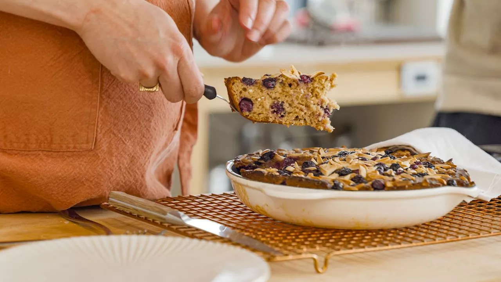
Question: the depth at the baked berry cake at 352,169? (in inches) Write numbers in words.
Answer: Forty-one inches

Question: Tell me the distance from the viewpoint to the white ceramic pie dish. (in inches) Write numbers in words.
Answer: Thirty-nine inches

Question: Less than 80 inches between the lens and the slice of berry cake at 284,98? Return a boolean.
Answer: True

Question: Guess how far pixel 278,218 is from the lens. (in inches) Write numbers in words.
Answer: Forty-one inches

Question: Please tell me the depth of pixel 143,45 as seen from the camera. (in inches) Write numbers in words.
Answer: Forty-three inches

Question: The slice of berry cake at 284,98 from the baked berry cake at 352,169, distance? (in inches) Write numbers in words.
Answer: Six inches

Question: Tell me how far it is between pixel 112,15 and the white ceramic pie dish at 348,205. (in inches) Write numbers in words.
Answer: Thirteen inches

Question: Guess how far pixel 112,15 is from the lens. (in inches) Write numbers in words.
Answer: Forty-three inches

